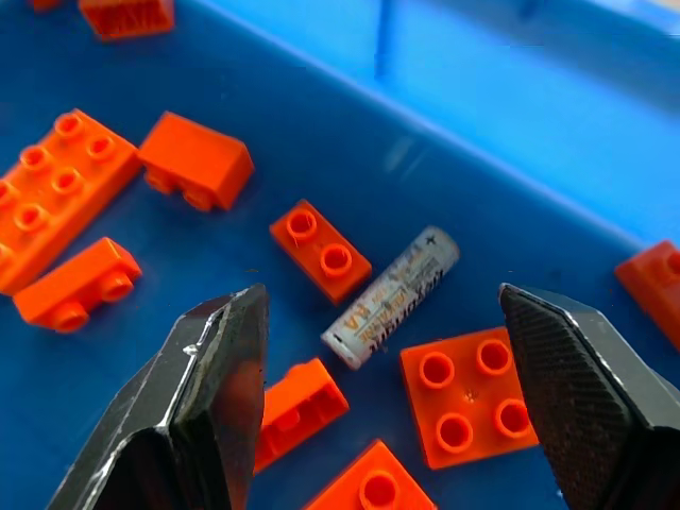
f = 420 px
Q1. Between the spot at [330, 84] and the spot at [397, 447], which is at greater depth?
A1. the spot at [330, 84]

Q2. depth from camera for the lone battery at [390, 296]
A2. 0.120 m

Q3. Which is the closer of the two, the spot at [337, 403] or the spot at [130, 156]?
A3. the spot at [337, 403]

